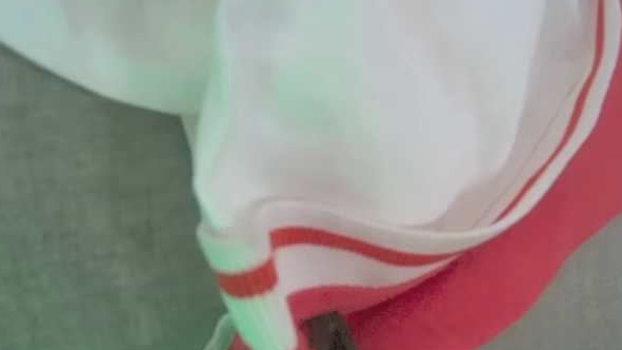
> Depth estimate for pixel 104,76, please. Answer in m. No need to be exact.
0.10 m.
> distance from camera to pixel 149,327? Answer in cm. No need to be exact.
10 cm.
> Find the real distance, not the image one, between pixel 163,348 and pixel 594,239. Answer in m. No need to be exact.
0.14 m.
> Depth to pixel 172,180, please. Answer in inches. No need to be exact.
4 in.
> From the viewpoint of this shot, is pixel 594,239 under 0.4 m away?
Yes.
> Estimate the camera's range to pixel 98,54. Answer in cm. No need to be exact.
10 cm.
